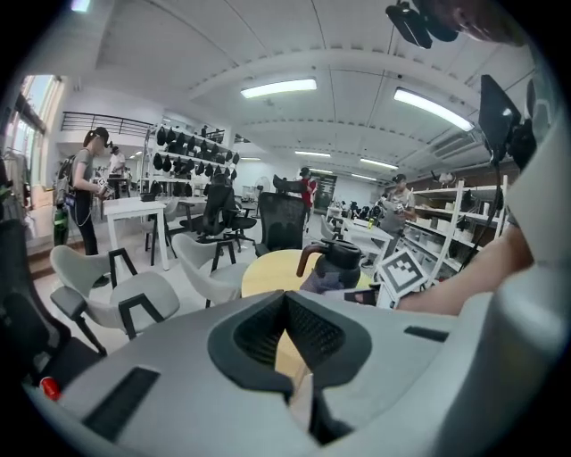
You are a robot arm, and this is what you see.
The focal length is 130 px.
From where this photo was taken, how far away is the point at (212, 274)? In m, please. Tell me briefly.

The distance from the camera to the point at (212, 274) is 0.856 metres.

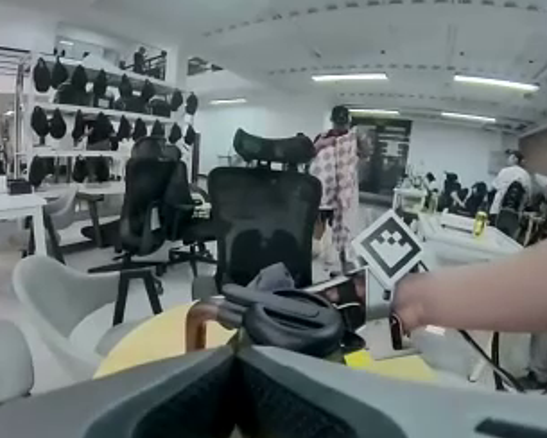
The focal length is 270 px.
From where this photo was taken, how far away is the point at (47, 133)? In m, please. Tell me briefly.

The distance from the camera to the point at (47, 133) is 1.775 metres.

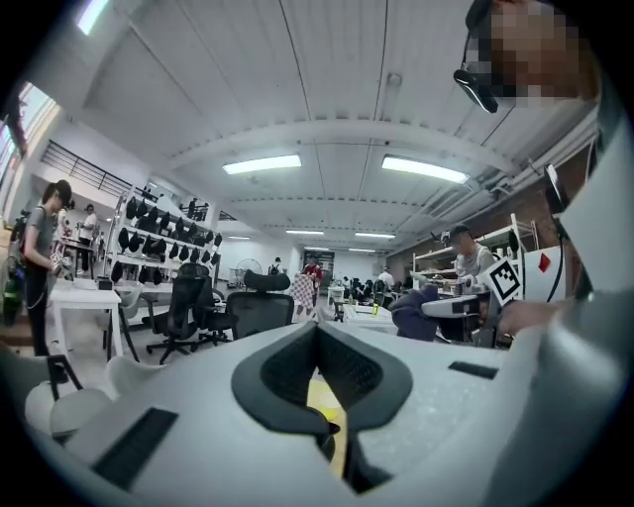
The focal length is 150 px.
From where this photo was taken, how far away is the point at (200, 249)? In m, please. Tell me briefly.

The distance from the camera to the point at (200, 249) is 2.503 metres.

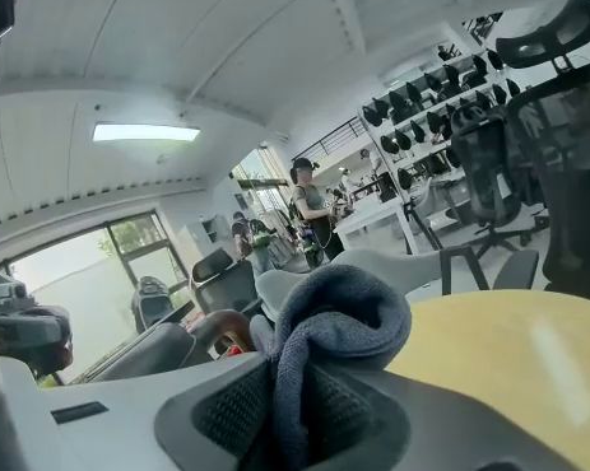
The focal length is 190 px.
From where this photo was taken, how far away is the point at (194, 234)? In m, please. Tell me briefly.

The distance from the camera to the point at (194, 234) is 2.904 metres.

